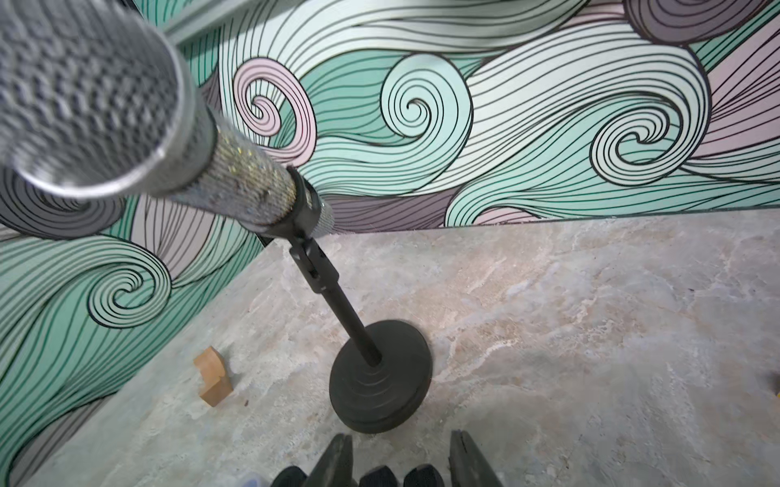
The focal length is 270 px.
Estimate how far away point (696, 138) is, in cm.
29.9
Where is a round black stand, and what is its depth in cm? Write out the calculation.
Location: (378, 394)
Edge pixels: (335, 411), (426, 343)
Size in pixels = √((426 - 335)² + (411 - 343)²) = 114 px
True size ≈ 10.3 cm
Distance = focal length × true size / size in pixels = 270 × 10.3 / 114 = 24.4 cm
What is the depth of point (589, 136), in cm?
32.7
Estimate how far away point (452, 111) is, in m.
0.359
